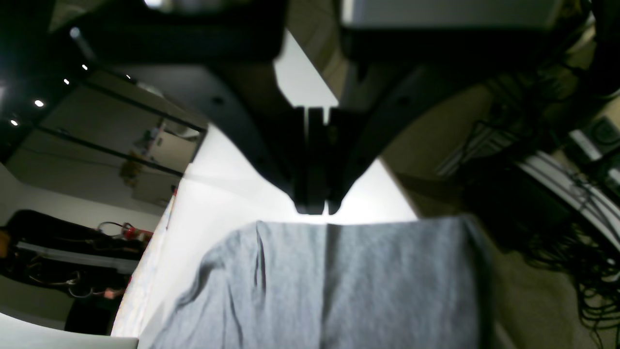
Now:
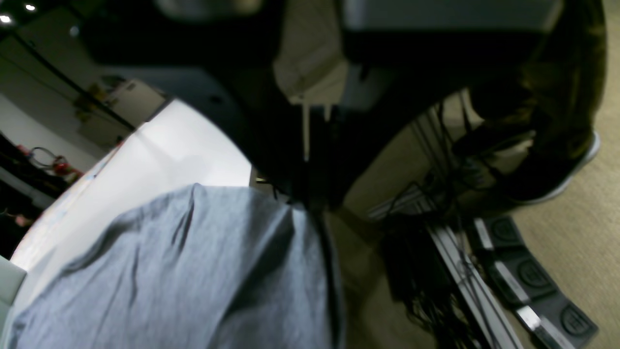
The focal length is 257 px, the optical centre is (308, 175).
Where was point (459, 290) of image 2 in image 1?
[582, 216]
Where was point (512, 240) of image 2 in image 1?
[616, 140]
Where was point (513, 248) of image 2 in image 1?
[618, 150]
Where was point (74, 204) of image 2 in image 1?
[159, 259]
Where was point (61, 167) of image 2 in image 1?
[130, 233]
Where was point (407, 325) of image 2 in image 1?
[532, 272]
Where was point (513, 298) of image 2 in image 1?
out of view
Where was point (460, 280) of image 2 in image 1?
[580, 205]
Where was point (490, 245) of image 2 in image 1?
[598, 155]
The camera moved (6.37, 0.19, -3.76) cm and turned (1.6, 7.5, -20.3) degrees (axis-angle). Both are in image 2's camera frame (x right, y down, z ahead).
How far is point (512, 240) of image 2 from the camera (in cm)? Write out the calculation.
Same point in image 1: (616, 140)
Lens distortion: too large to triangulate
Estimated depth ≈ 67.1 cm
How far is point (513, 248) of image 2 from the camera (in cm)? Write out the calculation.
Same point in image 1: (618, 150)
Lens distortion: too large to triangulate
Estimated depth ≈ 66.4 cm
